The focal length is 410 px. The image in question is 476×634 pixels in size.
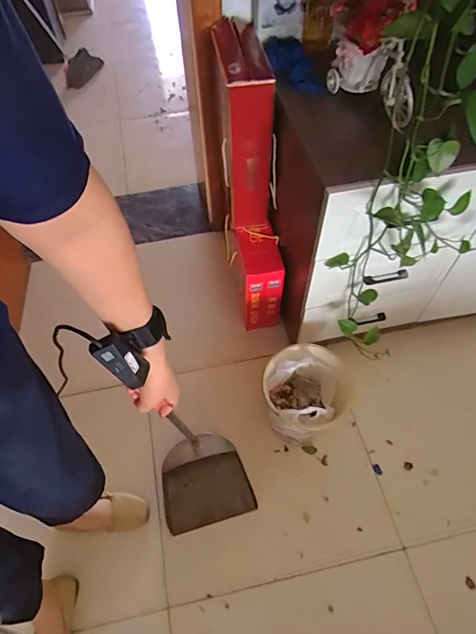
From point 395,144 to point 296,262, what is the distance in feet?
1.482

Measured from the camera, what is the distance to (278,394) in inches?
44.57

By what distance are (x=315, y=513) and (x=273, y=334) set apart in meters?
0.516

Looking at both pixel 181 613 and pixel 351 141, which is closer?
pixel 351 141

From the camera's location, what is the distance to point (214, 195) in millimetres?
1419

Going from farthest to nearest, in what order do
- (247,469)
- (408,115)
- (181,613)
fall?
(247,469), (181,613), (408,115)

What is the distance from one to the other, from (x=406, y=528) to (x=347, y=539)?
0.519ft

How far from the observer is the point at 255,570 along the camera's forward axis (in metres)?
1.012

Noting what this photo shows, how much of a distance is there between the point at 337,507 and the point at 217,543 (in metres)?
0.323

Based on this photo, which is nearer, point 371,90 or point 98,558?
point 371,90

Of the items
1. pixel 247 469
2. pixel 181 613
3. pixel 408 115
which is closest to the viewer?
pixel 408 115

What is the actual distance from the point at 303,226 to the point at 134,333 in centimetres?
72.2

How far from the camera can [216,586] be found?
99.9 cm

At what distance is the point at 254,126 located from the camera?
37.50 inches

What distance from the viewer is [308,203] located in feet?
3.264

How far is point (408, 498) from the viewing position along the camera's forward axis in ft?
3.606

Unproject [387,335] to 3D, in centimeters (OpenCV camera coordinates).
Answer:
(48.4, 6.0, 133.3)

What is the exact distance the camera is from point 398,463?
1152mm

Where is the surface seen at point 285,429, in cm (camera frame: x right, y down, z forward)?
(12.1, 28.8, 105.1)

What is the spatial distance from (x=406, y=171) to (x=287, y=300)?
0.562 m

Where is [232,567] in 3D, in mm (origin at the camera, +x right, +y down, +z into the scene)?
(-15, 617, 1018)

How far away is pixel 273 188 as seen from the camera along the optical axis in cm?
108.1

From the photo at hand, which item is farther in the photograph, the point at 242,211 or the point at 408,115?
the point at 242,211
